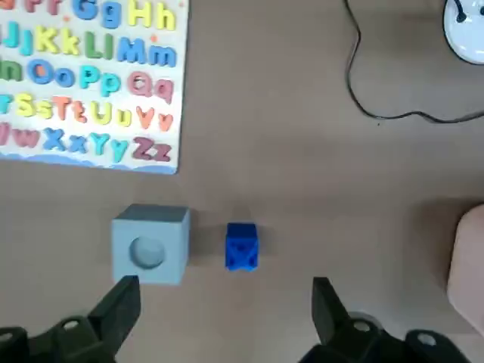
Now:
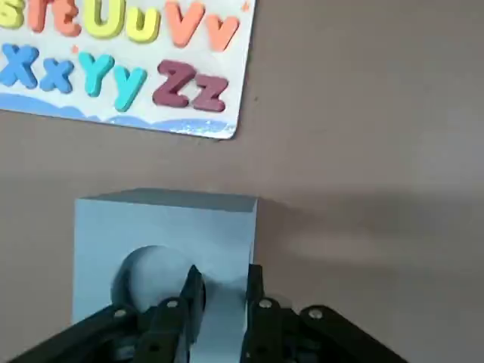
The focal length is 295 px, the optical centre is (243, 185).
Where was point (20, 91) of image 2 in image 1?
[56, 153]
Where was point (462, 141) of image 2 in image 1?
[282, 170]
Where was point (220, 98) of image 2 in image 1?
[167, 155]
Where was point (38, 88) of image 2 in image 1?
[67, 151]
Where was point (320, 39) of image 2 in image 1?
[214, 124]
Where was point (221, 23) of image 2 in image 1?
[164, 117]
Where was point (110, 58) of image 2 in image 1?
[107, 136]
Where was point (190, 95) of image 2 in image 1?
[152, 154]
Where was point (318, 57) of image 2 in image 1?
[214, 132]
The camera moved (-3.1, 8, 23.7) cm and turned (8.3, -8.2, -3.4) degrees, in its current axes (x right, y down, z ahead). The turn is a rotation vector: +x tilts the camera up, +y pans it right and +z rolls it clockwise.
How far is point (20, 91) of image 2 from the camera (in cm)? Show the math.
Match in image 1: (56, 153)
Lens distortion: small
Corrected for the turn = (56, 153) rotated by (-8.3, 8.2, 3.4) degrees = (112, 188)
Shift in y = 188 - 91 = 97 px
Pixels from centre = 188 - 185 = 3 px
Depth = (focal length * move down - pixels from centre * move ahead) / shift = (295 * 8 - 3 * 23.7) / 97 = (2360 - 71.1) / 97 = 2288.9 / 97 = 23.6 cm
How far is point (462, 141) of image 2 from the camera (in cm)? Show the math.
Match in image 1: (282, 170)
Lens distortion: small
Corrected for the turn = (282, 170) rotated by (-8.3, 8.2, 3.4) degrees = (326, 217)
Shift in x = 326 - 462 = -136 px
Pixels from centre = 326 - 243 = 83 px
Depth = (focal length * move right - pixels from centre * move ahead) / shift = (295 * (-3.1) - 83 * 23.7) / (-136) = (-914.5 - 1967.1) / (-136) = -2881.6 / (-136) = 21.2 cm
